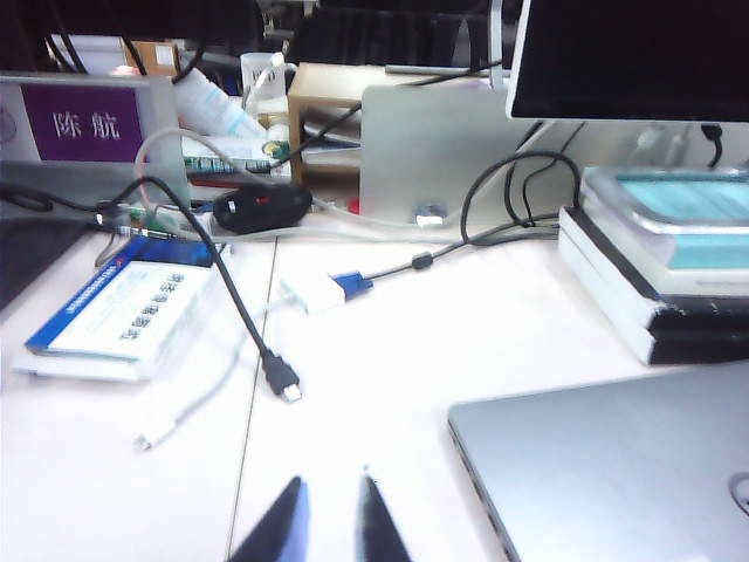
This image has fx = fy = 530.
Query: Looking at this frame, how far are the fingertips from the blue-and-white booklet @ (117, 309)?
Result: Looks like 38.3 centimeters.
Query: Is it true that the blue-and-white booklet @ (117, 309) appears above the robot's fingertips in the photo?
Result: Yes.
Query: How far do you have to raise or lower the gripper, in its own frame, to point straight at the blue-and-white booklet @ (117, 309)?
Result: You'd move 14.3 centimeters down.
